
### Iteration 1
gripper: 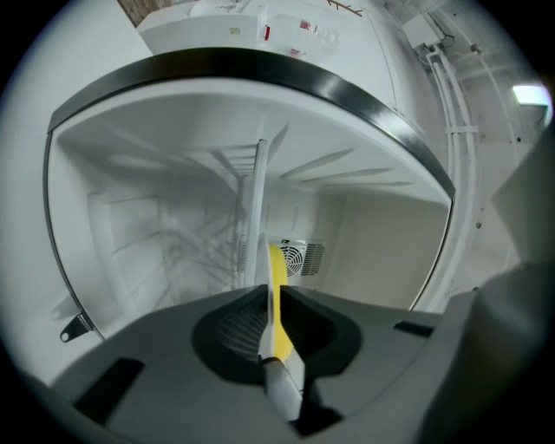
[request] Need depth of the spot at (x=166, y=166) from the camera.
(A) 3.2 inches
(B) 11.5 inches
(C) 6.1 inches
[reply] (C)
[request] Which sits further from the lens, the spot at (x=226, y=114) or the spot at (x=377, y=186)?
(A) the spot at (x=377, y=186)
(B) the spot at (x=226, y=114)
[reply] (A)
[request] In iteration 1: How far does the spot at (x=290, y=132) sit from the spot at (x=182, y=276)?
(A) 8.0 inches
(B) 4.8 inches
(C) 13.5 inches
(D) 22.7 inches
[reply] (C)
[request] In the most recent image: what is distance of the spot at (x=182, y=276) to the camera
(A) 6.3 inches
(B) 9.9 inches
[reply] (B)

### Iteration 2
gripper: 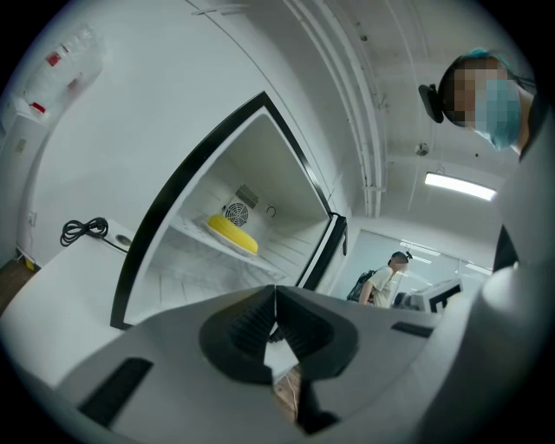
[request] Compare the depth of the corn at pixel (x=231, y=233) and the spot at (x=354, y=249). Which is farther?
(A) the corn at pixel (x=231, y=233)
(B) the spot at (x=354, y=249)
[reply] (B)
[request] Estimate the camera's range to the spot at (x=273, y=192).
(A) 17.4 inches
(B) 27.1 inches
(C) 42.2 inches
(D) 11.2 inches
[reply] (A)
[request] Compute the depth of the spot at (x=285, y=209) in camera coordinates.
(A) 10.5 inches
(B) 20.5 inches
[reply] (B)
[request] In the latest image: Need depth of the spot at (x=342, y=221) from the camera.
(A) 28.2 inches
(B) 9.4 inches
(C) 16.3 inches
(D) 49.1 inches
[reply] (C)
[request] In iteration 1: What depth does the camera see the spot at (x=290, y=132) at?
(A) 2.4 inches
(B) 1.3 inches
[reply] (A)
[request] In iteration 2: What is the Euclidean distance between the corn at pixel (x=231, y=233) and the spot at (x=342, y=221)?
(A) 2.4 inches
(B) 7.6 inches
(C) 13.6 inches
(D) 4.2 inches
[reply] (C)
